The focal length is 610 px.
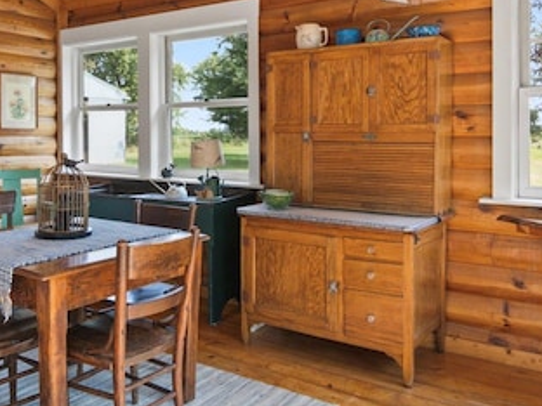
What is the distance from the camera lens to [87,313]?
112 inches

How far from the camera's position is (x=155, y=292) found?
9.31 feet

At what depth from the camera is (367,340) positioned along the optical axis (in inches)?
132

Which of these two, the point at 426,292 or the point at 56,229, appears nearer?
the point at 56,229

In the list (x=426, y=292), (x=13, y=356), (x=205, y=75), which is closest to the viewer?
(x=13, y=356)

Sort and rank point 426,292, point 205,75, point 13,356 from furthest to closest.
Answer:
point 205,75, point 426,292, point 13,356

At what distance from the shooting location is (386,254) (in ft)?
10.6

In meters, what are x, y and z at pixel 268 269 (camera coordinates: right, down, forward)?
(-0.03, 0.38, 3.63)

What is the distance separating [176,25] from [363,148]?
187 cm

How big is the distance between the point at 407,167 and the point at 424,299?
71cm

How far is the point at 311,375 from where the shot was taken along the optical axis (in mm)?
3381

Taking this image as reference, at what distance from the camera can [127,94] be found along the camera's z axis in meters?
5.13

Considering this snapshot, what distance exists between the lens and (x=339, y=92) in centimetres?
360

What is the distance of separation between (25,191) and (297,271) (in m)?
2.77

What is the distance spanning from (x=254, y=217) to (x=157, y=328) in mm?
1158

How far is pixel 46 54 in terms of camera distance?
17.0ft

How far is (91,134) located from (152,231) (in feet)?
9.45

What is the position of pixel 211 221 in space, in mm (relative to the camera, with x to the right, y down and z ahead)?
(-399, 114, 3985)

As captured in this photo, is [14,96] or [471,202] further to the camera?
[14,96]

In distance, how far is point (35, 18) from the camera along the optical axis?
16.5 feet

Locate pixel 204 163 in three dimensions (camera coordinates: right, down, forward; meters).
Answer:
(-0.46, -0.27, 4.14)

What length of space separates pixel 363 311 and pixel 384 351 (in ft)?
0.72
